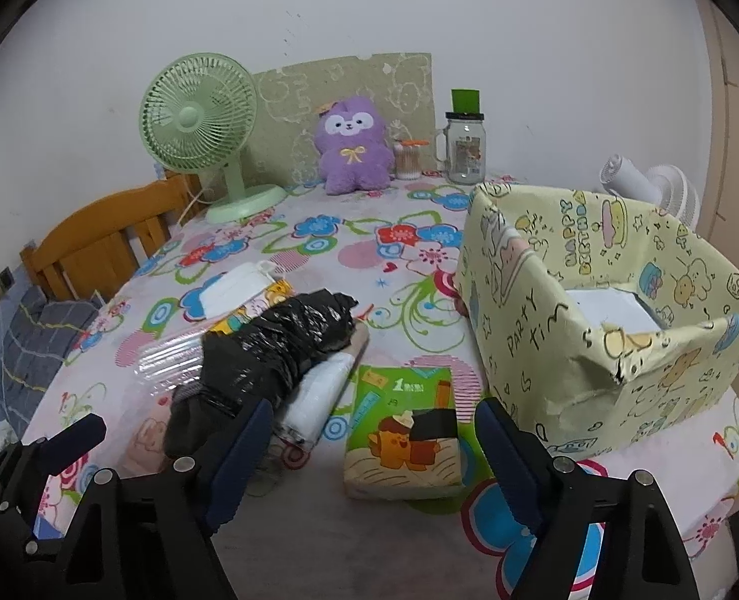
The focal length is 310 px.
1. Tell me the distance between the spot at (x=218, y=173) and the box at (x=597, y=296).
Around 75.4 cm
2. Now find how far the green tissue pack at (x=403, y=435) is from the spot at (x=133, y=378).
Around 24.4 cm
3. how far is it the spot at (x=172, y=144) to the spot at (x=468, y=128)
Around 50.5 cm
4. At what distance from the camera does the box at (x=597, y=296) appear?
Around 21.6 cm
5. which one is more distant the green tissue pack at (x=403, y=435) or the spot at (x=172, y=144)
The spot at (x=172, y=144)
